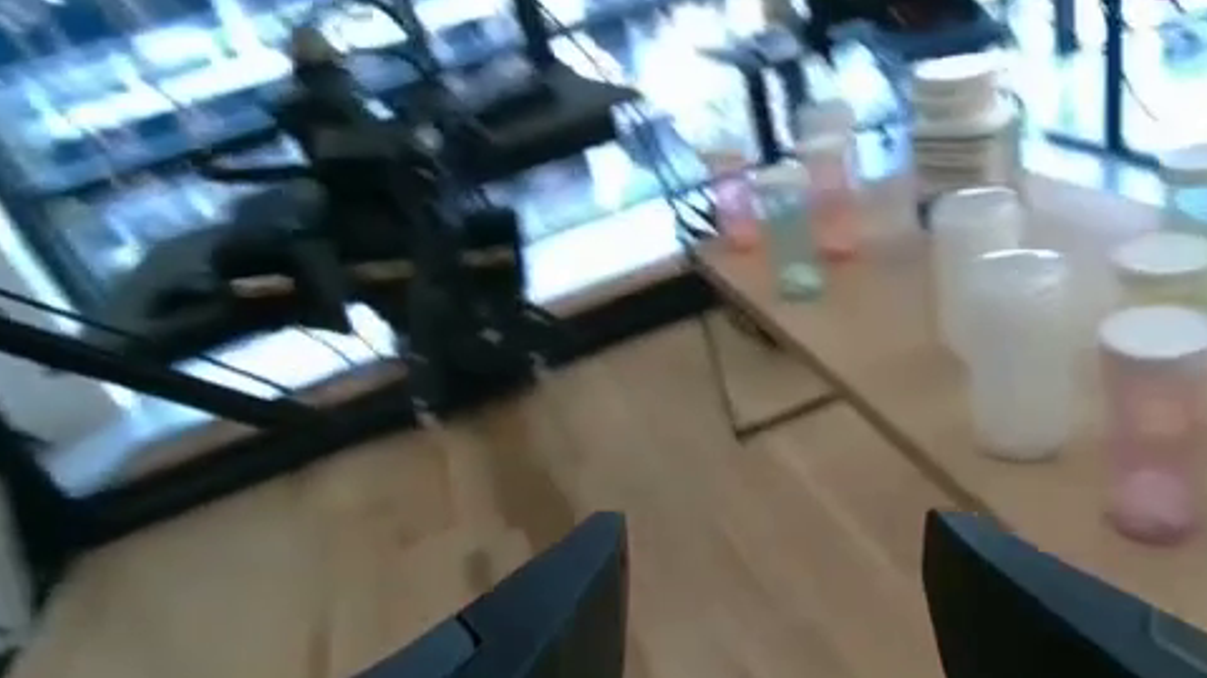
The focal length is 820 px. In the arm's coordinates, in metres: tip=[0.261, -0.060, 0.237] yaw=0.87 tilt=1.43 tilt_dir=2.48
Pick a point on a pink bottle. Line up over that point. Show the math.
Pink bottle: at (1157, 339)
Where the gripper would land: below the picture
Gap right in the picture ≈ 0.092 m
Gap up in the picture ≈ 0.094 m
Picture right, in the arm's axes = (cos(yaw), sin(yaw)) = (cos(0.87), sin(0.87)) = (0.645, 0.764)
Picture up, in the arm's axes = (-sin(yaw), cos(yaw)) = (-0.764, 0.645)
Move = gap right × picture right + gap up × picture up = 0.092 × (0.645, 0.764) + 0.094 × (-0.764, 0.645) = (-0.012, 0.131) m
Goal = tip + move = (0.261, -0.060) + (-0.012, 0.131) = (0.249, 0.071) m
Length of the move = √((-0.012)² + 0.131²) = 0.132 m
Lined up before the move (within 0.02 m)? 0.132 ≥ 0.02, so no
